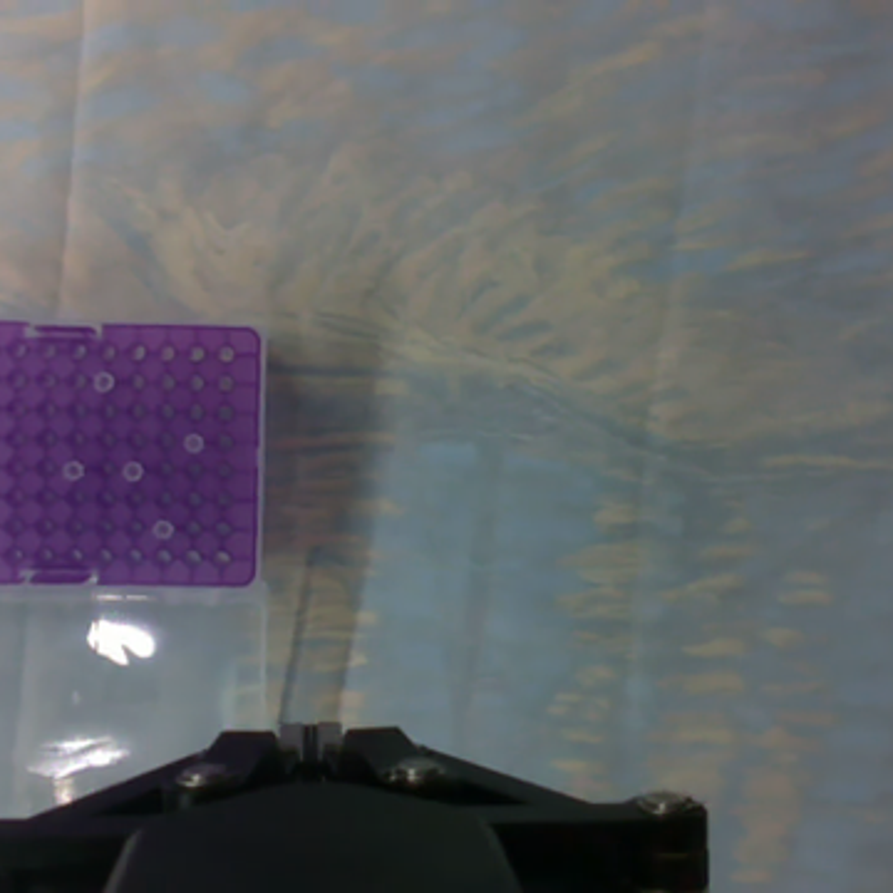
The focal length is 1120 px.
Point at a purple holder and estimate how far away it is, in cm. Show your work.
Position in the image: (63, 437)
Edges: (58, 583), (62, 325)
Apparent span = √((62 − 58)² + (583 − 325)²) = 258 px
Real span ≈ 7.8 cm
Distance = focal length × real span ÷ apparent span = 1120 × 7.8 ÷ 258 = 33.9 cm
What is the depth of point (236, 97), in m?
0.380
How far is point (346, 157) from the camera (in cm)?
38.2
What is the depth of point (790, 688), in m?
0.391
